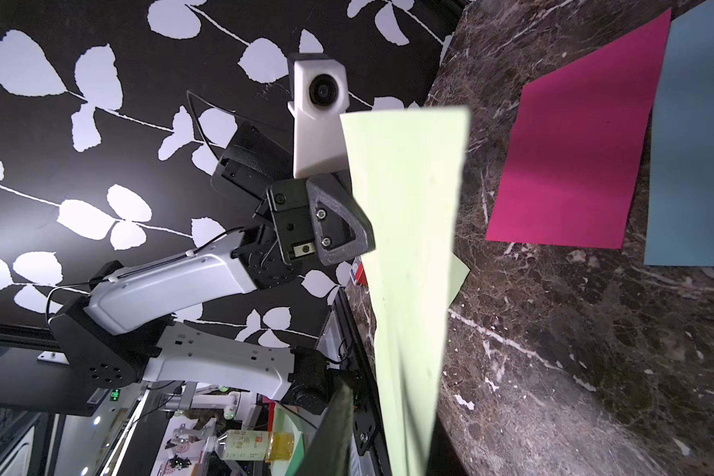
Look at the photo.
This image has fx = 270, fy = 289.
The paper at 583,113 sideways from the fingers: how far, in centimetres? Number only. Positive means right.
21.9

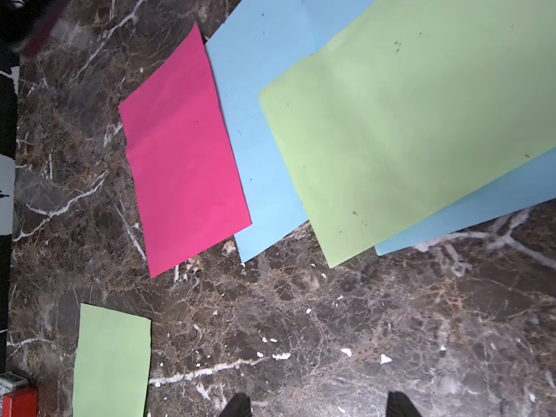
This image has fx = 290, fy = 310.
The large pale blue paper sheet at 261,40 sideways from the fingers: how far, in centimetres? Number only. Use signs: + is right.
-5.2

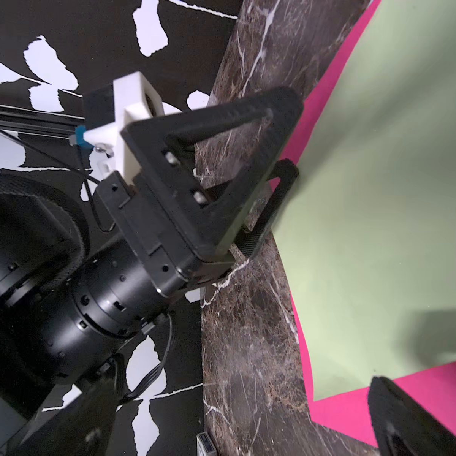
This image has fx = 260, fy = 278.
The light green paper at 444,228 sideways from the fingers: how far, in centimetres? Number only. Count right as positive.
8.1

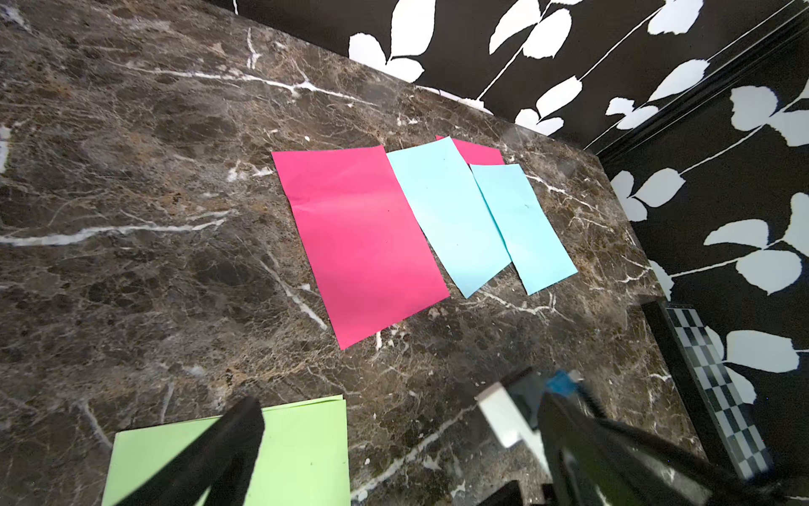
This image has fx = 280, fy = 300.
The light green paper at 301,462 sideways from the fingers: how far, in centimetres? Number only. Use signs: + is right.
-7.2

